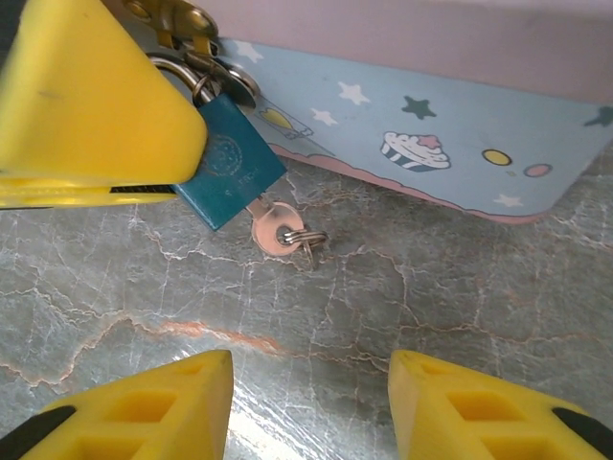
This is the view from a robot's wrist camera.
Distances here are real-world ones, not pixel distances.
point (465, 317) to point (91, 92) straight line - 11.9 centimeters
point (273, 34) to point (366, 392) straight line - 11.2 centimeters
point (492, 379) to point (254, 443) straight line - 9.5 centimeters
